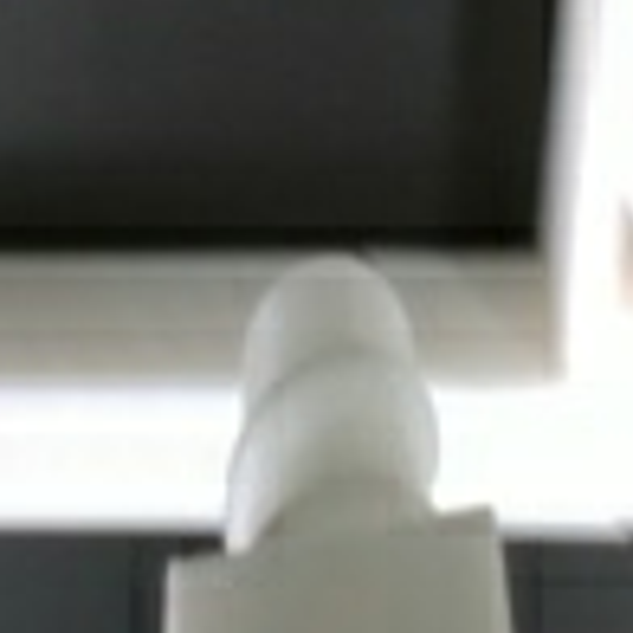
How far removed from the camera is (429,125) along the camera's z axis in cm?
21.2

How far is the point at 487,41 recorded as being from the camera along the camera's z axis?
207 millimetres

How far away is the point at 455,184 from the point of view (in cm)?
21.6

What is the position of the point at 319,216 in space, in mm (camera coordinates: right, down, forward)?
(1, -12, 218)

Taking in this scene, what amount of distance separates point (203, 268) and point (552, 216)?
0.073m

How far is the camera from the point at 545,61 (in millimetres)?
208

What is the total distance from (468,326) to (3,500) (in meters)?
0.096

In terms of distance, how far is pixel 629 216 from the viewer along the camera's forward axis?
0.189 m

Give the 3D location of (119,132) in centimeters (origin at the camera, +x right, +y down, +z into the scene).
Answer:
(-4.1, -2.2, 21.4)

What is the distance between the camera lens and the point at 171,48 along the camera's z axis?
0.685 feet

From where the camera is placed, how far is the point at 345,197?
21.7 centimetres

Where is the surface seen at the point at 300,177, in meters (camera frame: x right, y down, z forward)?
(-0.003, -0.016, 0.216)

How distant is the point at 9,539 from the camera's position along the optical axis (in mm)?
246

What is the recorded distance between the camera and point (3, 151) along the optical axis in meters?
0.216

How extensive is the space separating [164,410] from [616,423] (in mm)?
87

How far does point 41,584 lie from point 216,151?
8.1cm
